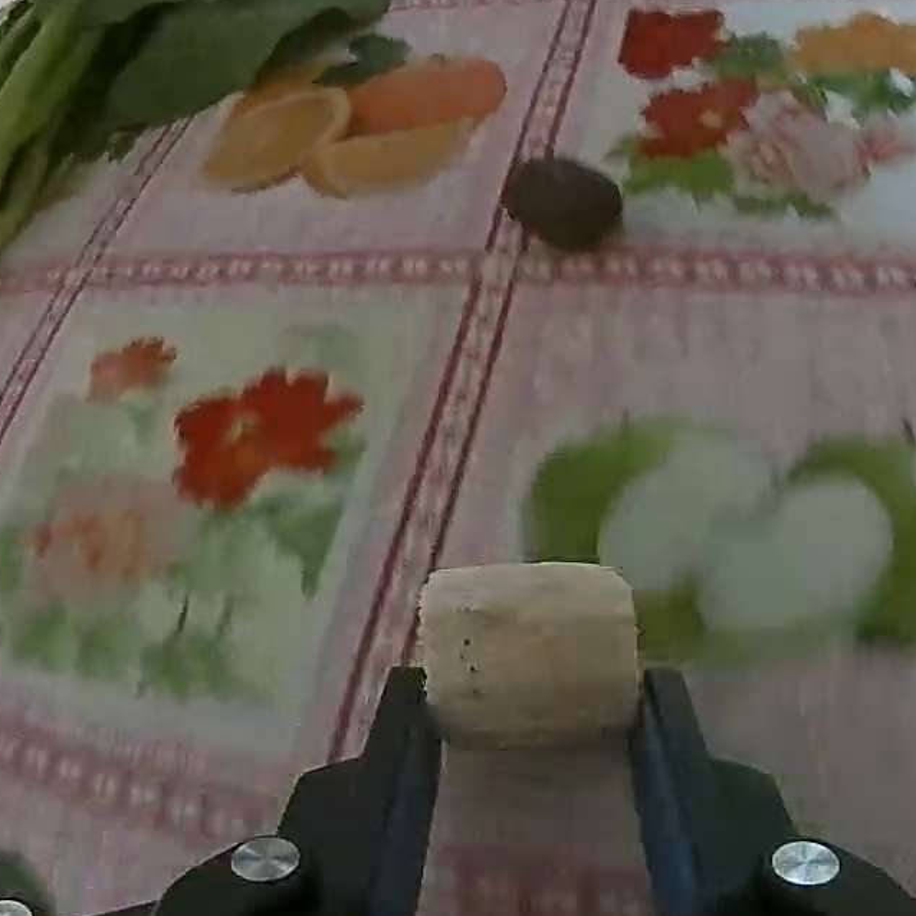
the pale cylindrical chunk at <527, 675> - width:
2.9 centimetres.
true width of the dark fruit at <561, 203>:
2.6 centimetres.
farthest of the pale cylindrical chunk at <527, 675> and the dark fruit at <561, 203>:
The dark fruit.
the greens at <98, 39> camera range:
26.2 centimetres.
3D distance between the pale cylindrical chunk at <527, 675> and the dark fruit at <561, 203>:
10.2 centimetres.
